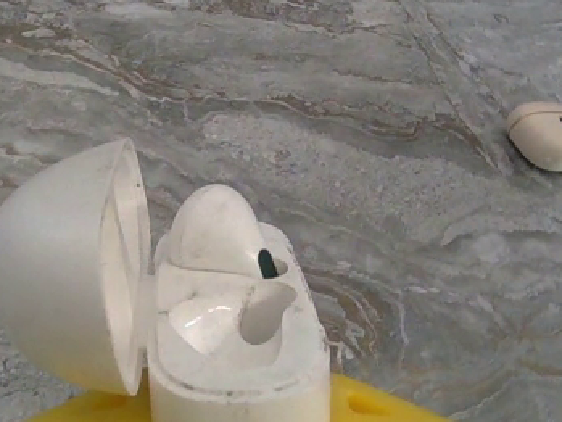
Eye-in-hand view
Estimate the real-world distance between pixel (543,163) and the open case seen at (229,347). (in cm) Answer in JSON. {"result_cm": 33.5}
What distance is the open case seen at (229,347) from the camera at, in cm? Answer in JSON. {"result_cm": 6.7}
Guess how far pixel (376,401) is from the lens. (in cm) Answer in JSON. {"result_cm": 7.7}
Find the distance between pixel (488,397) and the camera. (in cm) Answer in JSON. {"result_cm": 25.6}
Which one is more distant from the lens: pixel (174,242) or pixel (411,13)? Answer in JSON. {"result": "pixel (411,13)"}
